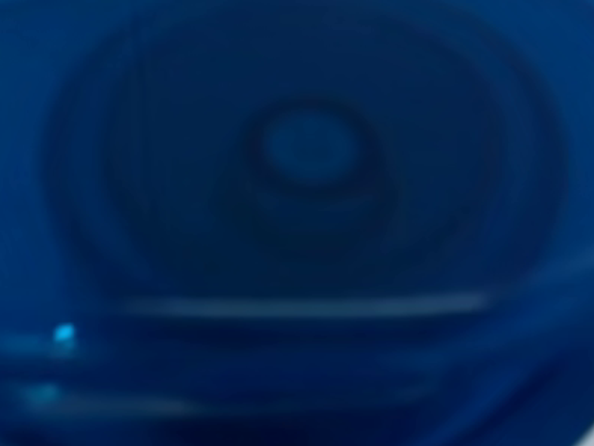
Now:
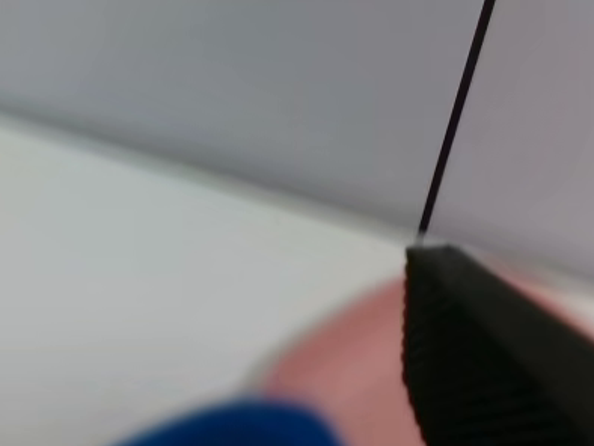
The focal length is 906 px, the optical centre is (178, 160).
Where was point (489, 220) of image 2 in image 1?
out of view
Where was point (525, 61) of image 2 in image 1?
out of view
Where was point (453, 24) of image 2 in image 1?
out of view
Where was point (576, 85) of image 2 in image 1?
out of view
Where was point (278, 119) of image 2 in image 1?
out of view
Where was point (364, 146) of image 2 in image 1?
out of view
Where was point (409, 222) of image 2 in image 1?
out of view
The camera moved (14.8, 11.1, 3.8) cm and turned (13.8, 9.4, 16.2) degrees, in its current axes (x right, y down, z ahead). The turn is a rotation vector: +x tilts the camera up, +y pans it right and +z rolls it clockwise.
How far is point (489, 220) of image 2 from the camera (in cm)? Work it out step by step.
In image 1: out of view, so can't triangulate
Depth ≈ 44.0 cm
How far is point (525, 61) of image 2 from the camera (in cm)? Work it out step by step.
In image 1: out of view, so can't triangulate
Depth ≈ 38.4 cm
